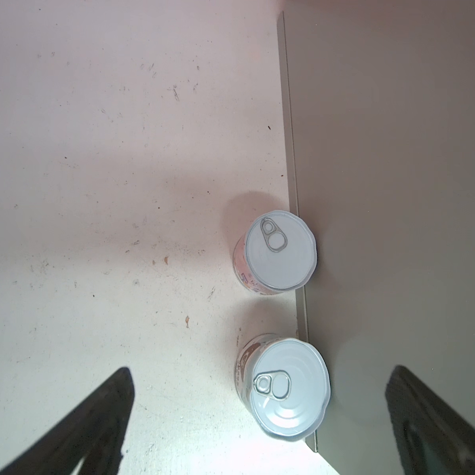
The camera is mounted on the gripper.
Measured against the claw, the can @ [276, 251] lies right.
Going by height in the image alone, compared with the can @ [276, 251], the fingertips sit lower.
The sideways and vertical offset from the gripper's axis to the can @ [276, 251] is 19 mm right and 41 mm down.
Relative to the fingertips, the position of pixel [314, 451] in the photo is lower.
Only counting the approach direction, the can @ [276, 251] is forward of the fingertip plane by 159 mm.
